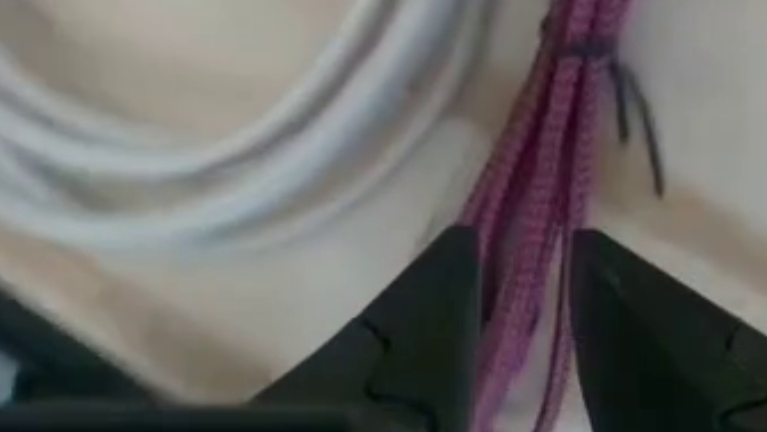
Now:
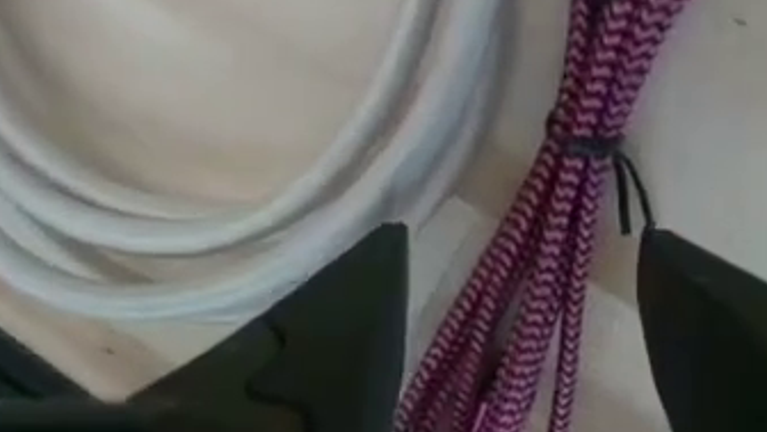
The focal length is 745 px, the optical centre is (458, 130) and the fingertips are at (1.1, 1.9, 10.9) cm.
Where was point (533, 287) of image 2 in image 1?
[533, 200]
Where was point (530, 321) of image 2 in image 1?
[531, 239]
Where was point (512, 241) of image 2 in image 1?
[511, 150]
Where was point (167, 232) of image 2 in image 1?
[150, 158]
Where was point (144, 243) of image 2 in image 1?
[126, 168]
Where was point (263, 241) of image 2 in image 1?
[255, 165]
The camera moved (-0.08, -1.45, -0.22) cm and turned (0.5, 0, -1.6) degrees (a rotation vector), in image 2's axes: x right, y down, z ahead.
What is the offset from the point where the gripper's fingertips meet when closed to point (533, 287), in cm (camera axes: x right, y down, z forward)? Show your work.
Match in image 1: (533, 200)
Lens distortion: small
With the camera's turn undone = (533, 200) rotated by (-0.5, 0, 1.6) degrees = (531, 209)
Parallax in y = 209 - 287 = -78 px
Pixels from centre = 209 - 130 = 79 px
Depth = (focal length * move down - pixels from centre * move ahead) / parallax = (745 * (-1.45) - 79 * (-0.22)) / (-78) = (-1080.25 - (-17.38)) / (-78) = -1062.87 / (-78) = 13.6 cm
Right of the camera = (x - centre x) * depth / focal length = (533 - 458) * 13.6 / 745 = 1.4 cm
Down from the camera = (y - centre y) * depth / focal length = (287 - 130) * 13.6 / 745 = 2.9 cm
Offset = (right, down, depth) - fingertips = (1.4, 2.9, 13.6) - (1.1, 1.9, 10.9) = (0.3, 1.0, 2.7) cm
Between the fingers? no
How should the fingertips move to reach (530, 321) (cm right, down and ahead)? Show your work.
Match in image 1: (531, 239)
Lens distortion: small
With the camera's turn undone = (531, 239) rotated by (-0.5, 0, 1.6) degrees = (528, 248)
Parallax in y = 248 - 321 = -73 px
Pixels from centre = 248 - 130 = 118 px
Depth = (focal length * move down - pixels from centre * move ahead) / parallax = (745 * (-1.45) - 118 * (-0.22)) / (-73) = (-1080.25 - (-25.96)) / (-73) = -1054.29 / (-73) = 14.4 cm
Right of the camera = (x - centre x) * depth / focal length = (530 - 458) * 14.4 / 745 = 1.4 cm
Down from the camera = (y - centre y) * depth / focal length = (321 - 130) * 14.4 / 745 = 3.7 cm
Offset = (right, down, depth) - fingertips = (1.4, 3.7, 14.4) - (1.1, 1.9, 10.9) = (0.3, 1.8, 3.5) cm
Between the fingers? no
